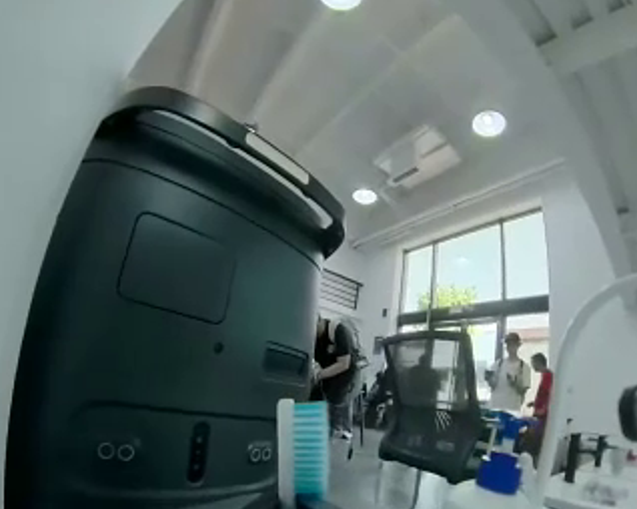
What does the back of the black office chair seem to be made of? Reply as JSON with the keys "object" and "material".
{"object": "office chair back", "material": "mesh fabric"}
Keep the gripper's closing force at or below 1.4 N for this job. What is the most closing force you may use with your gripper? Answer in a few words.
1.4 N
What's the camera's distance to the surface at 87,387? Answer in a sentence.
I'd estimate 0.26 m.
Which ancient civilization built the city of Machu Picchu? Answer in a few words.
The Inca
How far is the toothbrush near 297,499 located from the surface at 87,387? Tell me briefly.
Roughly 0.33 m.
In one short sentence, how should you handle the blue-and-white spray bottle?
Grip it gently around the body and keep it upright, without pressing the trigger.
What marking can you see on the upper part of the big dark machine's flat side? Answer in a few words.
A rounded rectangular panel outline
